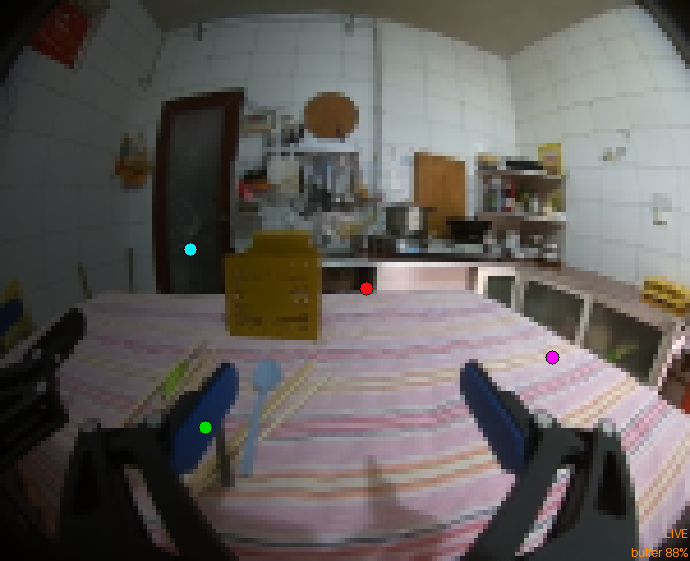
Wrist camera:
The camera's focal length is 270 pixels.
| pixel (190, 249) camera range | 163.7 cm |
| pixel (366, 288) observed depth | 131.5 cm |
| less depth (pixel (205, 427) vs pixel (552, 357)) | pixel (205, 427) |
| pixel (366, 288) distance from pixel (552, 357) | 103.9 cm |
